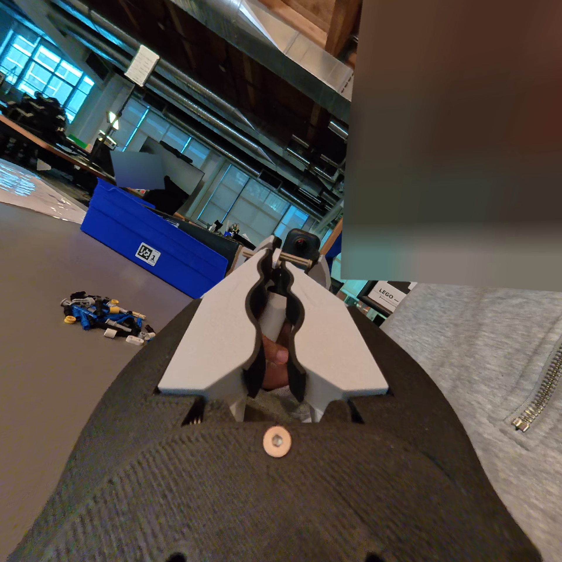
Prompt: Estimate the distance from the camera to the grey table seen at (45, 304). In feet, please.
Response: 0.7 feet

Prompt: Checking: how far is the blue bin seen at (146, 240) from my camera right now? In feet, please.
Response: 1.5 feet

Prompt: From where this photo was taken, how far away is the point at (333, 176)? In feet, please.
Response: 13.7 feet

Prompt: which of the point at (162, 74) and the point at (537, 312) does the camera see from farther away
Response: The point at (162, 74)

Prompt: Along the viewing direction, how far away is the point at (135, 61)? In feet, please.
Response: 7.2 feet

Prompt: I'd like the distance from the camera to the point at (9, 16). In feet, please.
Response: 16.1 feet

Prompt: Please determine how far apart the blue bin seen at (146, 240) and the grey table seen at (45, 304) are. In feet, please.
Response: 0.8 feet

